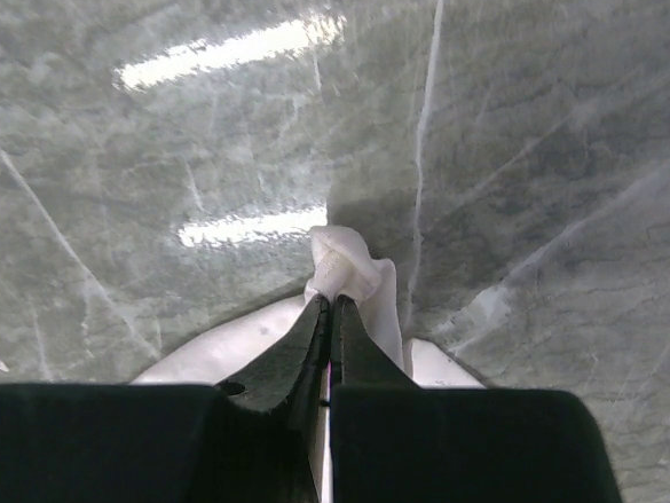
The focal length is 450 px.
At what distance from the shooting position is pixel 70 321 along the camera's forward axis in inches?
7.85

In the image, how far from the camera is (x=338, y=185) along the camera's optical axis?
0.466 feet

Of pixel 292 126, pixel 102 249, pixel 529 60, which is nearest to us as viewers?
pixel 529 60

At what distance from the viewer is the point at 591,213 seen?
0.426ft

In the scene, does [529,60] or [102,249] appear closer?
[529,60]

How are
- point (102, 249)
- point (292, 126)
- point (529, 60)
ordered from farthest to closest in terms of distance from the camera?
point (102, 249) → point (292, 126) → point (529, 60)

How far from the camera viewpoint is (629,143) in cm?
11.8

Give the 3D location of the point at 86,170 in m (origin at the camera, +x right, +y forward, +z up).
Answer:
(-0.087, 0.159, 0.028)

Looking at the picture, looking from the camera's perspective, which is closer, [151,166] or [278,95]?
[278,95]

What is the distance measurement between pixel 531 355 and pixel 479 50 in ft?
0.343

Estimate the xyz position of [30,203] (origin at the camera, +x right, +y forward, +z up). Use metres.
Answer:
(-0.114, 0.171, 0.018)

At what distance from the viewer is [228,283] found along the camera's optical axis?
17.0 centimetres

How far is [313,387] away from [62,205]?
0.462ft

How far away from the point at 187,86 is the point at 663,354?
0.582ft

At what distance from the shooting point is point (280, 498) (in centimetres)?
6.1

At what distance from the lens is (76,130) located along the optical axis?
0.151 m

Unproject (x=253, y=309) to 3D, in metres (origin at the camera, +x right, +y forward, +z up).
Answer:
(-0.031, 0.175, -0.022)

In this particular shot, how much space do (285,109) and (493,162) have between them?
63mm

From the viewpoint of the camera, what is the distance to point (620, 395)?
0.159 meters

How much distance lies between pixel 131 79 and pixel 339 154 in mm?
68

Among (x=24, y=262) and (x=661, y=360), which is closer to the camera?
(x=661, y=360)

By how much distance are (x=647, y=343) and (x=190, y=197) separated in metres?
0.162

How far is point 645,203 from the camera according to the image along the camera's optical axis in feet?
0.410
